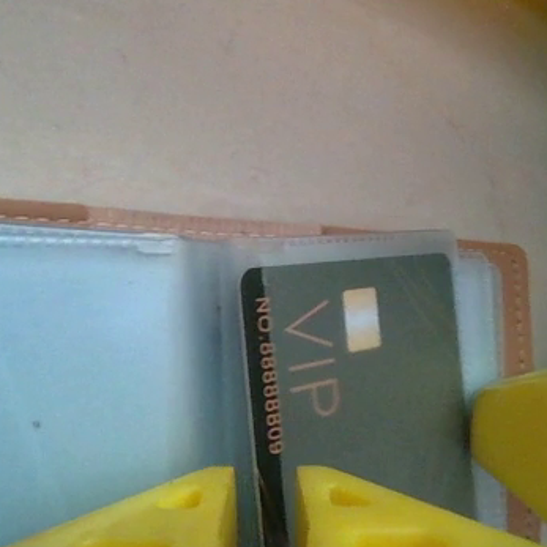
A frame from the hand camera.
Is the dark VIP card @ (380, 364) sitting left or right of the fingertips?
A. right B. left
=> A. right
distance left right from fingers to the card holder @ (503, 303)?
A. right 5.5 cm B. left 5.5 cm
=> A. right 5.5 cm
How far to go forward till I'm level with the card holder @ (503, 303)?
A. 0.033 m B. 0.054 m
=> B. 0.054 m
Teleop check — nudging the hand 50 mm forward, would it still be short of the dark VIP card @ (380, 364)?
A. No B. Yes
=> A. No
